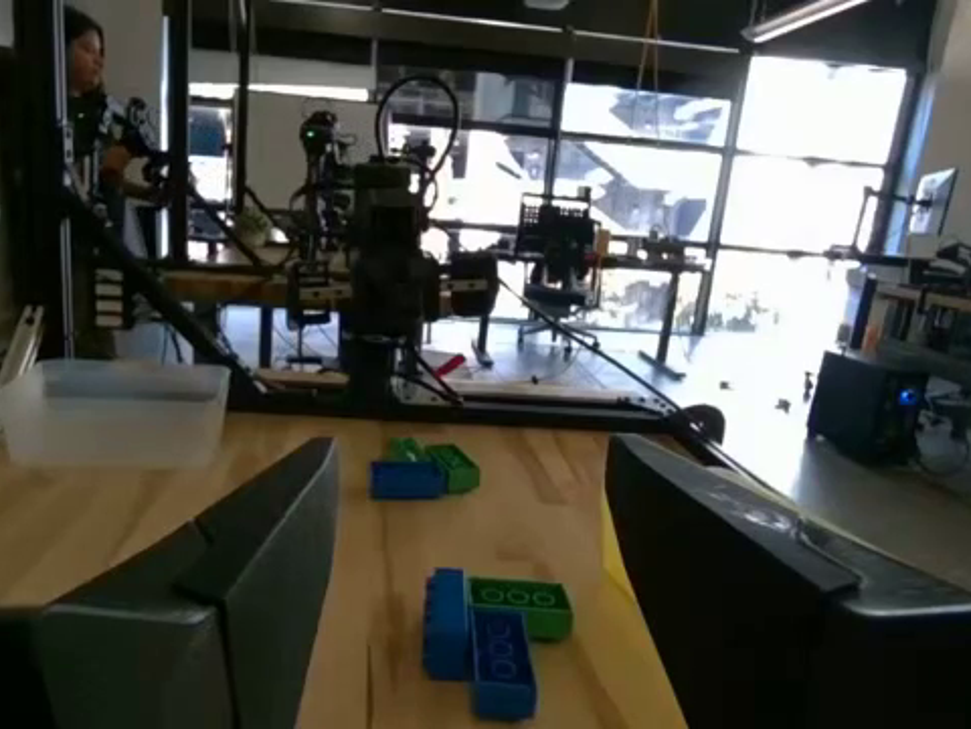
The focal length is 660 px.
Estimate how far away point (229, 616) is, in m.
0.061
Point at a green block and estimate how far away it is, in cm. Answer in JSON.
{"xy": [460, 468], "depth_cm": 59.8}
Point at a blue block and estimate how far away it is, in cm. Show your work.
Pixel: (504, 689)
Edge pixels: (472, 664), (531, 664)
Span in pixels = 531 - 472 = 59 px
True span ~ 3.1 cm
Distance = focal length * true span / span in pixels = 660 * 3.1 / 59 = 34.7 cm
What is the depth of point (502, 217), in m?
4.723
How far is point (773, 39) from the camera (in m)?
4.515
